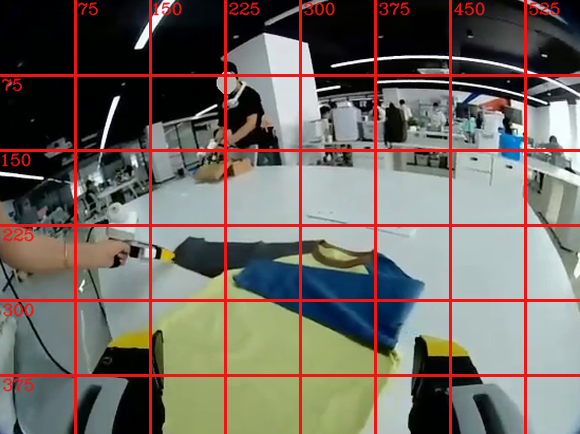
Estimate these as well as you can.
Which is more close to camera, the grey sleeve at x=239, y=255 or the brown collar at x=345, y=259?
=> brown collar
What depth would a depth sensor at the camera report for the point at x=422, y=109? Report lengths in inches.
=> 189.1
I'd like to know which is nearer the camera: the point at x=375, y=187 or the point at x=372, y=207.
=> point at x=372, y=207
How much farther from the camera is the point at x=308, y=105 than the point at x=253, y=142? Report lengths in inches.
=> 54.7
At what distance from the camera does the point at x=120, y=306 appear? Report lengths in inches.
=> 13.8
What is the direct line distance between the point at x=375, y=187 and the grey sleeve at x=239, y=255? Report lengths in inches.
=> 22.6
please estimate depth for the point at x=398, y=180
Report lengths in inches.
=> 33.9
